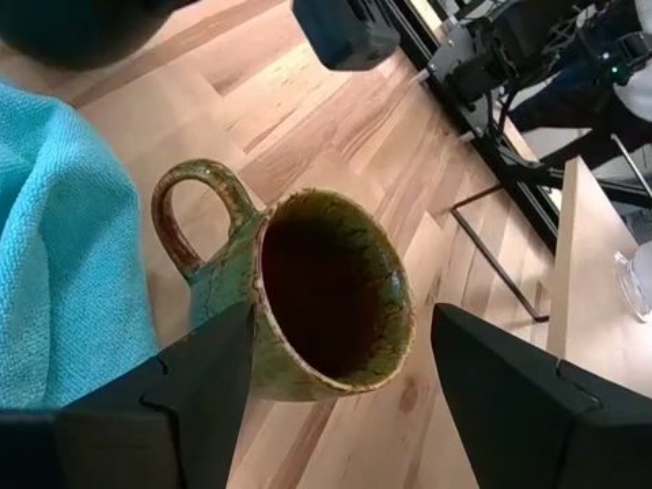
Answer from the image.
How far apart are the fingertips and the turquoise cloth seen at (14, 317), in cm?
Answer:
15.7 cm from the fingertips.
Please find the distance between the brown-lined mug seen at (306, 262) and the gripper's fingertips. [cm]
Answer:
16.2 cm.
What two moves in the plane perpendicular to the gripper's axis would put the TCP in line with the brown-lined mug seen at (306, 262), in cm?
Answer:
You'd move 1.4 cm left and 4.5 cm down.
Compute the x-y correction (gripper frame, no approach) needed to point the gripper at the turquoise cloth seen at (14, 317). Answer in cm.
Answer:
It's 13.7 cm left and 3.6 cm down.
